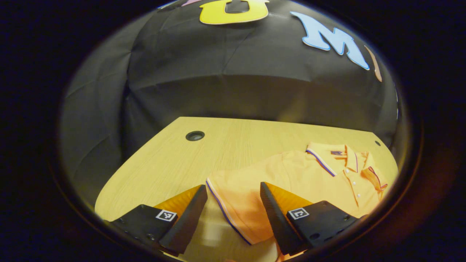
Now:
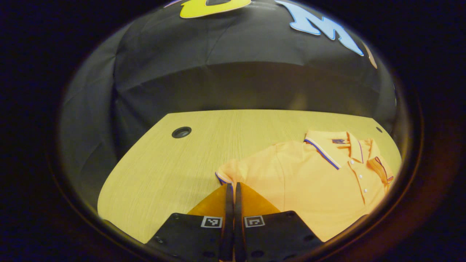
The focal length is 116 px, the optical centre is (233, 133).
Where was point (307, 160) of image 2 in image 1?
[308, 167]
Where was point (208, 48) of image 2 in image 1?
[225, 58]
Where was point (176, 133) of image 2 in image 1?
[189, 136]
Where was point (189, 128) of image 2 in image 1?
[202, 133]
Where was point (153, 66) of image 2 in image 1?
[169, 69]
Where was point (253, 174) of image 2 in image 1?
[263, 177]
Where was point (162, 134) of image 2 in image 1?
[175, 135]
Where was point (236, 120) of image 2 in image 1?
[245, 128]
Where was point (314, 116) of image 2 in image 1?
[316, 129]
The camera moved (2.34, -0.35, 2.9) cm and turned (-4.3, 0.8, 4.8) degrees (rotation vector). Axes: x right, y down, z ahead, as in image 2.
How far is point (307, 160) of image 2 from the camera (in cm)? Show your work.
Same point in image 1: (308, 167)
Lens distortion: too large to triangulate
Depth by eye ≈ 17.9 cm
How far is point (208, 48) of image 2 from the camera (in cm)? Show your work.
Same point in image 1: (225, 58)
Lens distortion: too large to triangulate
Depth by eye ≈ 27.6 cm
